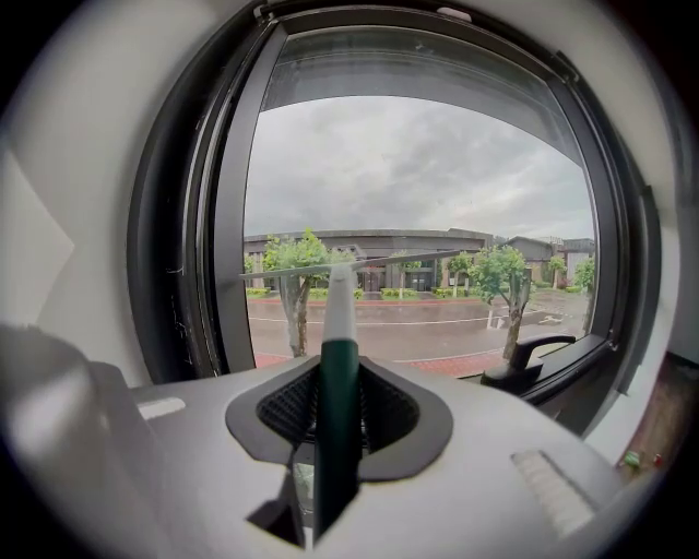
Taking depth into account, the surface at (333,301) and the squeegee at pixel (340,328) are 20 mm apart.
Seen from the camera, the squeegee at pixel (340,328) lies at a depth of 102 mm.
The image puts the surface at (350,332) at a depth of 100 mm.
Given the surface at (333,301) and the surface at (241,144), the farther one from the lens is the surface at (241,144).
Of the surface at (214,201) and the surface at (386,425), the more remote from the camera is the surface at (214,201).
